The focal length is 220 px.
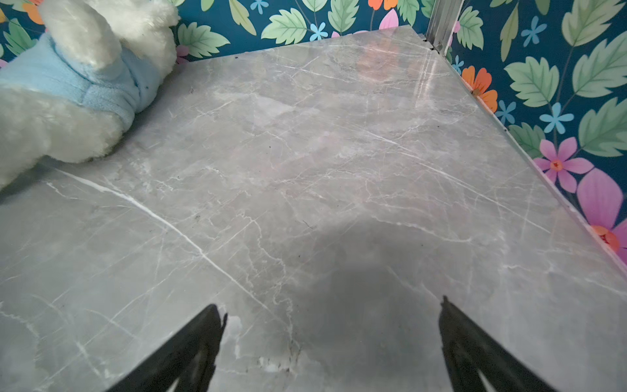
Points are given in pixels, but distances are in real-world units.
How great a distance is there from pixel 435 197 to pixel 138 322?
270 millimetres

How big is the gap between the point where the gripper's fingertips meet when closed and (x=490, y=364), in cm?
5.7

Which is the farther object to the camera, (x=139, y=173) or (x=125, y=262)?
(x=139, y=173)

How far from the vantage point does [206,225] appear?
210 mm

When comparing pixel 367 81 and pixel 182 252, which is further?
pixel 367 81

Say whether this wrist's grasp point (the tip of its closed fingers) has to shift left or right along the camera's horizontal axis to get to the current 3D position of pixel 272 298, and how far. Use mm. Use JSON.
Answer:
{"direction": "left", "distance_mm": 41}

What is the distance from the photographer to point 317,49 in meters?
0.380

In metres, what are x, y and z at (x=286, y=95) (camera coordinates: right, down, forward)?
(-0.053, -0.127, 0.312)

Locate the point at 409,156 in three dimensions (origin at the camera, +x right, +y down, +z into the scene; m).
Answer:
(0.094, -0.035, 0.241)

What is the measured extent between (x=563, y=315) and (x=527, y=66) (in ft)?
0.894

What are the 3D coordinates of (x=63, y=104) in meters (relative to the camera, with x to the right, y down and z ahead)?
(-0.237, -0.073, 0.200)

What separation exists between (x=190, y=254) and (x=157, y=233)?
0.144 feet

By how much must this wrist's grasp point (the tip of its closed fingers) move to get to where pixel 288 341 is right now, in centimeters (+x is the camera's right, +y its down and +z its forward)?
(-2.6, 5.0, 6.3)

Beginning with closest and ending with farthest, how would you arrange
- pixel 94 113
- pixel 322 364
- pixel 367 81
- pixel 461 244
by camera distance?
pixel 322 364, pixel 461 244, pixel 94 113, pixel 367 81

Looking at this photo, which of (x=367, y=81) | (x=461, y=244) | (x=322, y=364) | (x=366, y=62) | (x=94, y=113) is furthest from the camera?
(x=366, y=62)

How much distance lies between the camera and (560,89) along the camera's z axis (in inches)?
9.63

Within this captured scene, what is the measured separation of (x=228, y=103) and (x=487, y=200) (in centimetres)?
33.0

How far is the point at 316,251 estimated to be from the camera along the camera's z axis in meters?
0.191

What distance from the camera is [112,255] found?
19.9cm

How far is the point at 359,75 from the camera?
329 millimetres

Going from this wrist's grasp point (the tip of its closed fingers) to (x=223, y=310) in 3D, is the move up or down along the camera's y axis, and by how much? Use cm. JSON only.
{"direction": "down", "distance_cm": 3.6}

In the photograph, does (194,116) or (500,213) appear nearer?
(500,213)

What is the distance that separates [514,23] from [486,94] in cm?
8.3

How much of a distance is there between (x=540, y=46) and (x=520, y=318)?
0.289 m

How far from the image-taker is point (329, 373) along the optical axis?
0.147 meters

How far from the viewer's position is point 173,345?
2.73 inches

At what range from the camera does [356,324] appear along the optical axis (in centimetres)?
16.1
